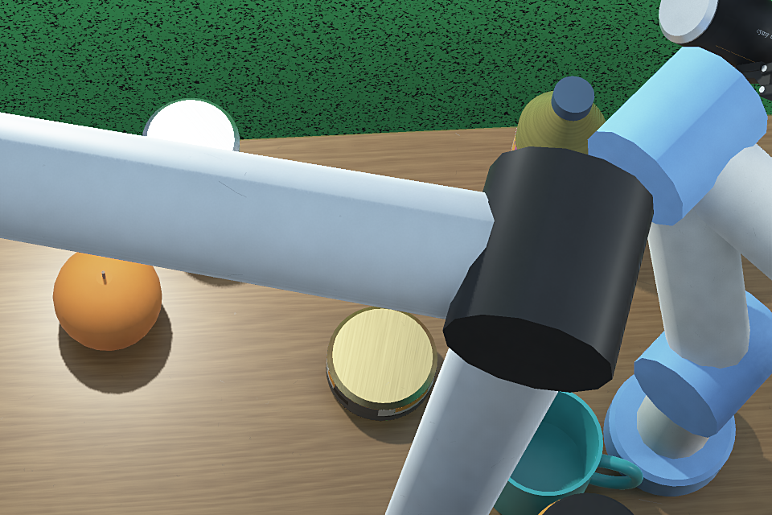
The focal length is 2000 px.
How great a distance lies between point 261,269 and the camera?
0.855 meters

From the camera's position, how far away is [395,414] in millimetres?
1536

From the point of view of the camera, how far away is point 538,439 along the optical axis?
154.8 cm

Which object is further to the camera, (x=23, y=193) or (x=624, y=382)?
(x=624, y=382)

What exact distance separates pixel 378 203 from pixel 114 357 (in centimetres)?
75.7

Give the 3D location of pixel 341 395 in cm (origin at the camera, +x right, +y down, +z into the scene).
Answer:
(-3.4, 10.5, 153.3)

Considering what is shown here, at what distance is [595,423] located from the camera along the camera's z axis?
4.852 ft

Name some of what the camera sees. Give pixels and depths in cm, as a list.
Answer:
- can (381, 363): 153.3 cm

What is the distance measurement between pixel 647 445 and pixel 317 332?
0.272 m

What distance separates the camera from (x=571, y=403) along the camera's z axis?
1.498 meters

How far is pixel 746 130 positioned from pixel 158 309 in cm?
52.8

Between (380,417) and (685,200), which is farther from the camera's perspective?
(380,417)

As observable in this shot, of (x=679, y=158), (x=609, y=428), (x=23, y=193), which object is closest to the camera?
(x=23, y=193)

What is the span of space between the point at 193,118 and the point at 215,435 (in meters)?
0.243

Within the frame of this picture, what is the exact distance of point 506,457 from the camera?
1.005 meters

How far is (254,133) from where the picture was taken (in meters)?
2.429

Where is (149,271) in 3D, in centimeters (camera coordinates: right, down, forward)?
(-17.9, 1.1, 152.5)

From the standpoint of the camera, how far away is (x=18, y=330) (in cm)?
156.3
